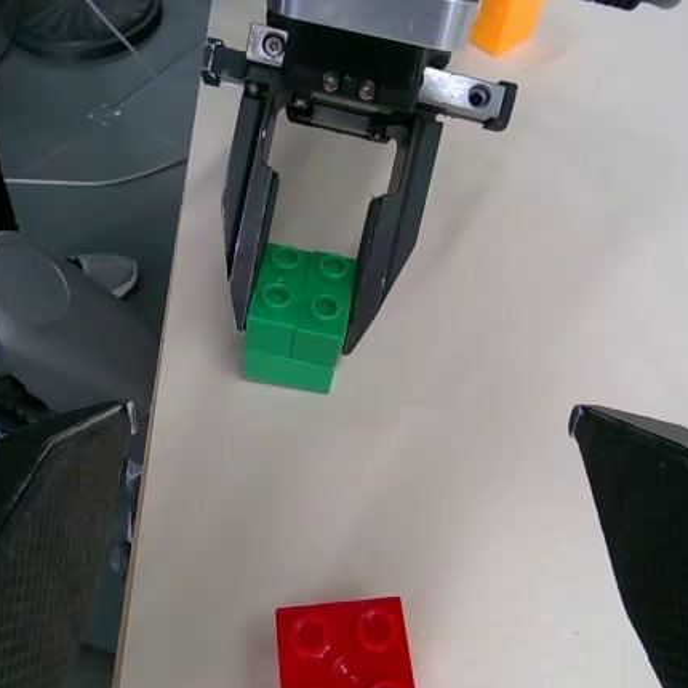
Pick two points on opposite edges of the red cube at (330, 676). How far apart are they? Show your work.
Physical span: about 3.1 cm
Edges: (280, 681), (412, 668)
Apparent span = sqrt((412 - 280)^2 + (681 - 668)^2) = 133 px
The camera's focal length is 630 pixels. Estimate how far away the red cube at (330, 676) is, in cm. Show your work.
Depth = focal length * physical span / apparent span = 630 * 3.1 / 133 = 14.7 cm
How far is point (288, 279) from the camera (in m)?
0.210
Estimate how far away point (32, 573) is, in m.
0.067
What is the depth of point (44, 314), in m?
0.389
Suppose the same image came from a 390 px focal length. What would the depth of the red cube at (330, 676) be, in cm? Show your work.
Depth = focal length * physical span / apparent span = 390 * 3.1 / 133 = 9.1 cm
